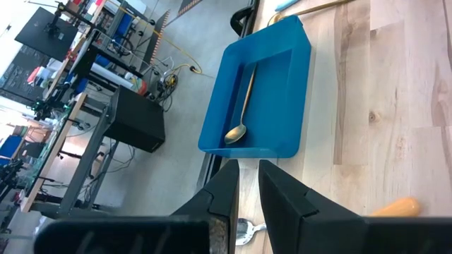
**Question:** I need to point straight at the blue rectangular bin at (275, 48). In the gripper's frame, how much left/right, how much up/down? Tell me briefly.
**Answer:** Move 0.089 m to the right and 0.051 m up.

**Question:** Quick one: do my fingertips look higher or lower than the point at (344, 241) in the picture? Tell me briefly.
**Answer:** The fingertips are higher in the picture.

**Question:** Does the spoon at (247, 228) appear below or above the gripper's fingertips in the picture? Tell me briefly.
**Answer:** In the picture, the spoon at (247, 228) is below the gripper's fingertips.

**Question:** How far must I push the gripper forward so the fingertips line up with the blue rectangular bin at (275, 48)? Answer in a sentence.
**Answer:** The gripper's remaining advance to be level with the blue rectangular bin is 0.413 m.

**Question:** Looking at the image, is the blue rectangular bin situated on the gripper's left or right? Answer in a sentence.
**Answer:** To grasp the blue rectangular bin, the jaws have to slide right.

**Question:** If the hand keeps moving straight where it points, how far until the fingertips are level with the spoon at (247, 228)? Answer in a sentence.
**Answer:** The spoon at (247, 228) lies ahead of the gripper tips, along the gripper axis, by 0.186 m.

